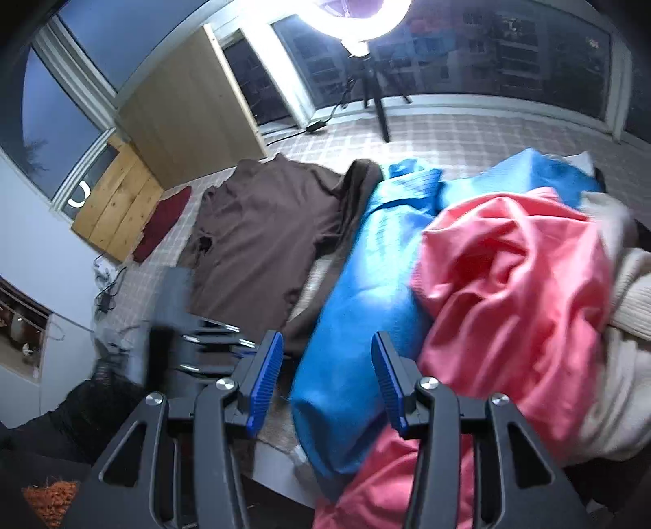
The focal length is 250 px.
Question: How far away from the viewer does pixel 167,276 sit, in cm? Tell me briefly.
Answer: Roughly 20.4 centimetres from the viewpoint.

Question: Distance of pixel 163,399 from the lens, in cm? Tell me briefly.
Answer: Somewhere near 6.1 centimetres.

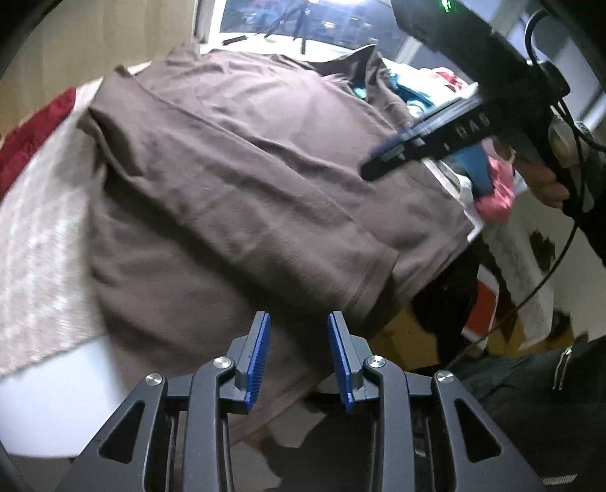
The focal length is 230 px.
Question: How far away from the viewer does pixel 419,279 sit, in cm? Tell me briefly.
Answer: Roughly 20.3 centimetres from the viewpoint.

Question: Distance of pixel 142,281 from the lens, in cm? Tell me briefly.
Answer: Somewhere near 13.8 centimetres.

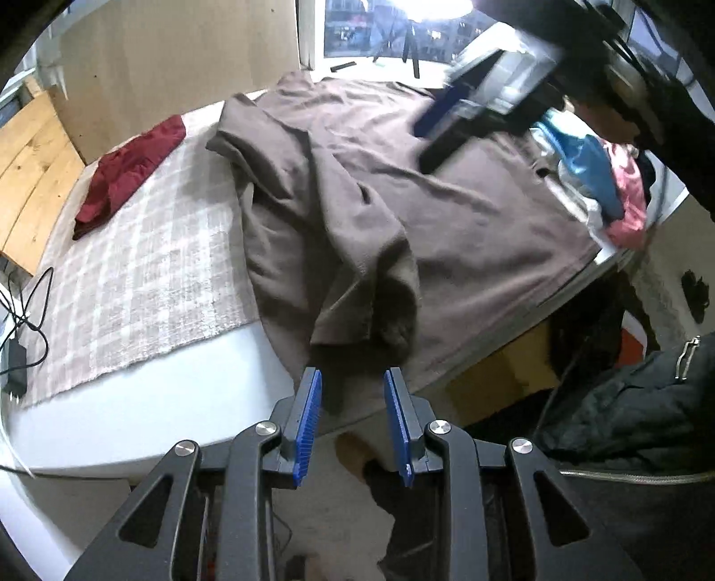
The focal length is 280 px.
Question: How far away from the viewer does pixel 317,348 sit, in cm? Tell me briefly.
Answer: Roughly 18.7 centimetres from the viewpoint.

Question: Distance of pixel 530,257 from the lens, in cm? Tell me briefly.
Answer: Somewhere near 24.4 centimetres.

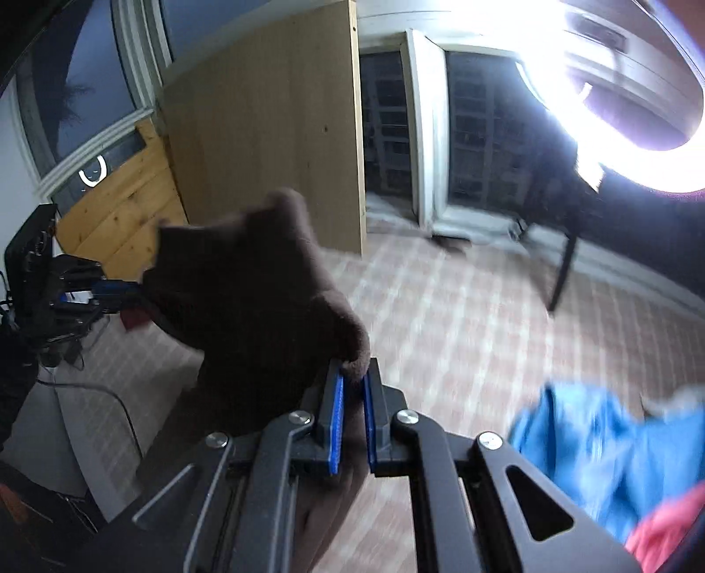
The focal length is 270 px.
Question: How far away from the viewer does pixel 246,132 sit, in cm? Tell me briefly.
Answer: Roughly 40.0 centimetres from the viewpoint.

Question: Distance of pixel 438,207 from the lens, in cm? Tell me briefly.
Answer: Somewhere near 43.4 centimetres.

